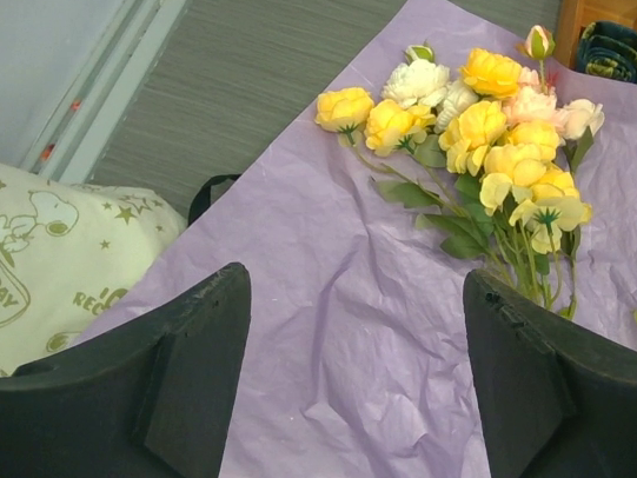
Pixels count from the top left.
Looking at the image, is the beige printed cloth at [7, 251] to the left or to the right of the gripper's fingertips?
left
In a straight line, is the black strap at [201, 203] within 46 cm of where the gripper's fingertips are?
yep
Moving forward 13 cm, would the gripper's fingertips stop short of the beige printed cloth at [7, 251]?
nope
